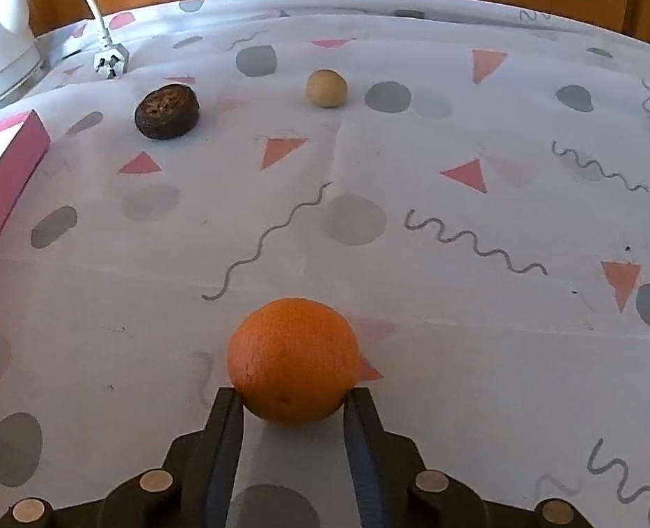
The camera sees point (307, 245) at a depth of 7in.
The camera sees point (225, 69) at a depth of 11in.
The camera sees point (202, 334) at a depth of 6in.
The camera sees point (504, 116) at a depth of 10in.
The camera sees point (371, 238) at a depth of 7in.
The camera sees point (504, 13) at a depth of 13in.
